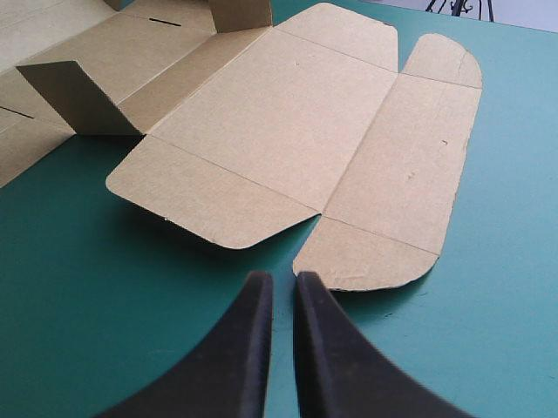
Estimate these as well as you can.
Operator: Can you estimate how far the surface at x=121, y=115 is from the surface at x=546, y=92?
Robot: 16.9 in
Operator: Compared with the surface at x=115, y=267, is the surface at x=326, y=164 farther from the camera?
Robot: yes
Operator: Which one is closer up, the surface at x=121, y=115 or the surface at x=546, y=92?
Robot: the surface at x=121, y=115
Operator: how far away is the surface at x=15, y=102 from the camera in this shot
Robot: 16.4 in
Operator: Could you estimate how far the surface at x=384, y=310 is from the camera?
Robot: 10.2 in
